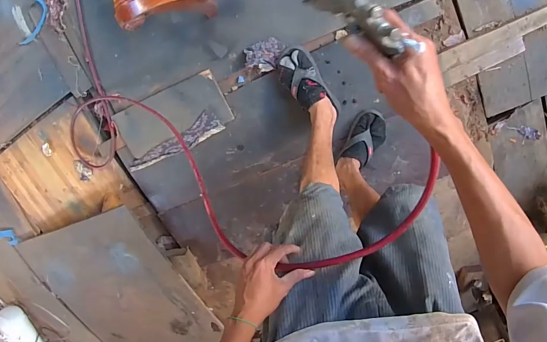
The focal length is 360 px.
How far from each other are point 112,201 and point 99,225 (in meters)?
0.122

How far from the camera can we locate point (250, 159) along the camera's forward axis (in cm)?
120.3

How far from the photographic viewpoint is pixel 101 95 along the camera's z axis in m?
1.125

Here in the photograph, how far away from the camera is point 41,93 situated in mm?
1147

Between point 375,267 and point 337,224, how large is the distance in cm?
10.9

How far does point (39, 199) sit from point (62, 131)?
0.423 metres

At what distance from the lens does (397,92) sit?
333 millimetres

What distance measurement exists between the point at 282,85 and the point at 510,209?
2.651 feet

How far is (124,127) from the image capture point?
115.2 centimetres

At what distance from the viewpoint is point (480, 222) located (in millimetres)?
332

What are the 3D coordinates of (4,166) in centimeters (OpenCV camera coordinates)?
(-123.5, 2.5, 132.2)

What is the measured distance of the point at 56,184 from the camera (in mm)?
1341

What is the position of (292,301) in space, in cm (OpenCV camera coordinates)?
(3.0, 20.9, 54.8)

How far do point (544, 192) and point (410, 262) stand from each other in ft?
3.749

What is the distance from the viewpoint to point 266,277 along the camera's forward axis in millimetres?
526

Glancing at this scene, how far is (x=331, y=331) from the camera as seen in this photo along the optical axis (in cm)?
47.0

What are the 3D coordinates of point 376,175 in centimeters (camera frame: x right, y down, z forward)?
(35.1, 2.1, 119.5)
